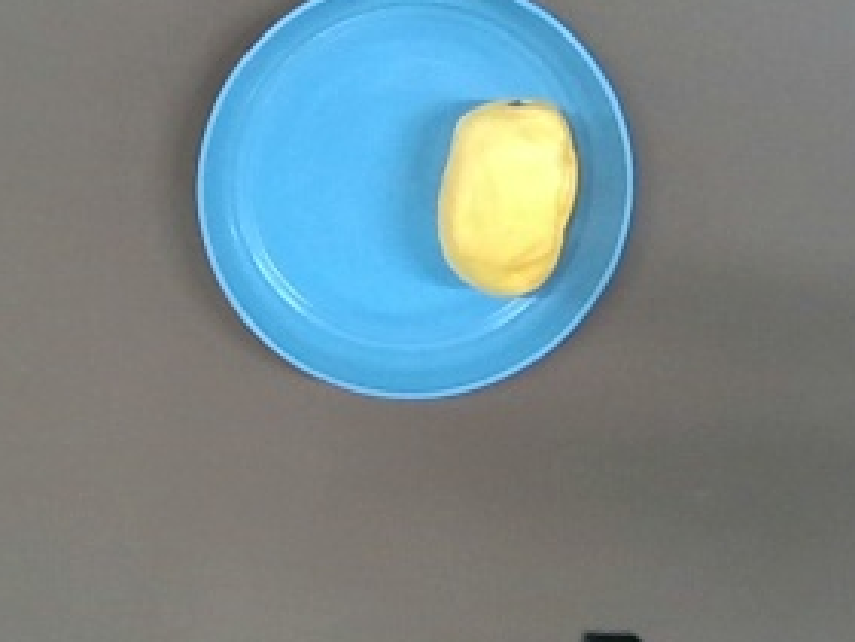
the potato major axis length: 0.088 m
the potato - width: 0.057 m
